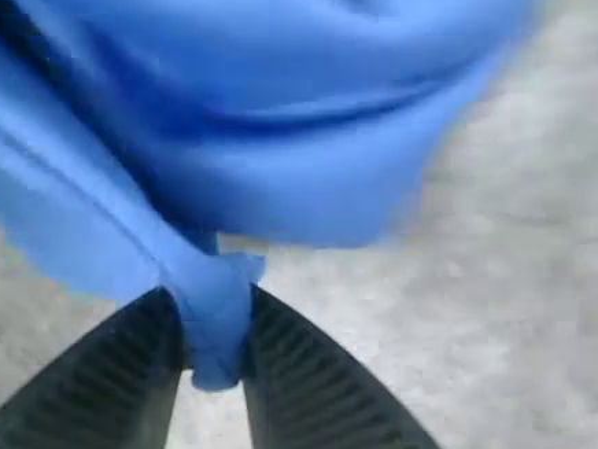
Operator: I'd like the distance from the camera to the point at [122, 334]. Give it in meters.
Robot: 0.11 m
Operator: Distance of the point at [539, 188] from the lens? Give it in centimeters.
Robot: 17 cm
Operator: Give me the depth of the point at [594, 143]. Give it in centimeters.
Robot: 16 cm
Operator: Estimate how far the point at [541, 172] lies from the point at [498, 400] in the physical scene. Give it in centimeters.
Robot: 8 cm
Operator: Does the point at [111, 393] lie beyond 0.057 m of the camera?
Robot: yes
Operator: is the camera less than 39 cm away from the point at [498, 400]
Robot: yes
